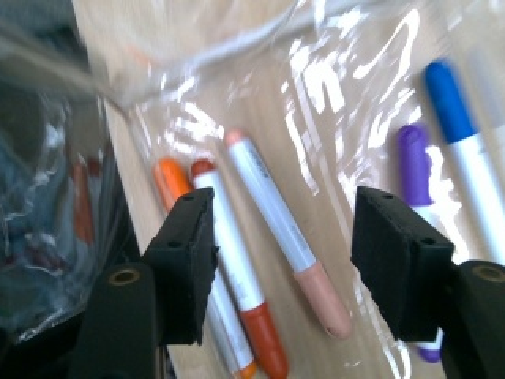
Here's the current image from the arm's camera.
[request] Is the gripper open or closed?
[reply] The gripper is open, with a wide gap between its fingers.
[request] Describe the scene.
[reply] Two black gripper fingers reach in over several white-barreled markers with colored ends, including orange, peach, purple and blue. The markers lie with shiny clear plastic on a light tan surface. A dark area with more clear plastic is at the left.
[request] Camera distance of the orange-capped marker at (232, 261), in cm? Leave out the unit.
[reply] 19.2
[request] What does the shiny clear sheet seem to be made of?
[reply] Transparent plastic
